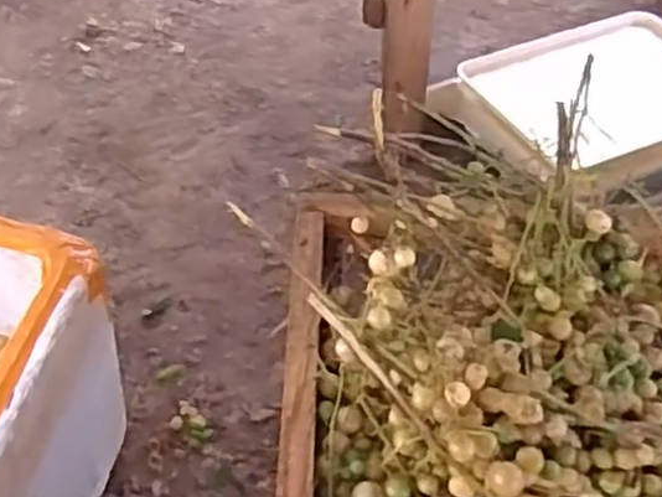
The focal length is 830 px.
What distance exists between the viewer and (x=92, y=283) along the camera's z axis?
645mm

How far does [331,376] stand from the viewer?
53.9 centimetres

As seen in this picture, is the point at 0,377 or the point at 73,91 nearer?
the point at 0,377

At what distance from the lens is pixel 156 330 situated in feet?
3.080

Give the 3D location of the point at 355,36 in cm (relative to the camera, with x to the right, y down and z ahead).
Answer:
(3.7, -33.3, 130.1)

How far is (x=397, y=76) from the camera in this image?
1.018m

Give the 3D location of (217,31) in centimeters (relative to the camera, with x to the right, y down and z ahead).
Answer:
(-18.2, -34.9, 130.8)

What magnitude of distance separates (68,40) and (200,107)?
0.275 m

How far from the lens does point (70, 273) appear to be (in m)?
0.628

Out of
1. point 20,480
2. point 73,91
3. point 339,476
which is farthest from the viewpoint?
point 73,91

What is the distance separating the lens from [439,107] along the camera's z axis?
1128mm

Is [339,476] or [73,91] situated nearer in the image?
[339,476]

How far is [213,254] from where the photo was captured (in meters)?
1.003

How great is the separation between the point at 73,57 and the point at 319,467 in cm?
92.2

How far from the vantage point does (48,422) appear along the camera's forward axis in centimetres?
61.4

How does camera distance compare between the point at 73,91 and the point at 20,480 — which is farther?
the point at 73,91

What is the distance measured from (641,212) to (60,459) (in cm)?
47.9

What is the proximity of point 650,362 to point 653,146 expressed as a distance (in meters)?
0.558

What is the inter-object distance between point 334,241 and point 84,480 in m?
0.325

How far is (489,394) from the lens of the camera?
1.599 feet

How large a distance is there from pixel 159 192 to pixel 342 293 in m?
0.533

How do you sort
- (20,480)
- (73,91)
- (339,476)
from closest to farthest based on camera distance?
(339,476) → (20,480) → (73,91)

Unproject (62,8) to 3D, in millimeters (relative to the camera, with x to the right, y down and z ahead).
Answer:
(-442, -396, 1303)
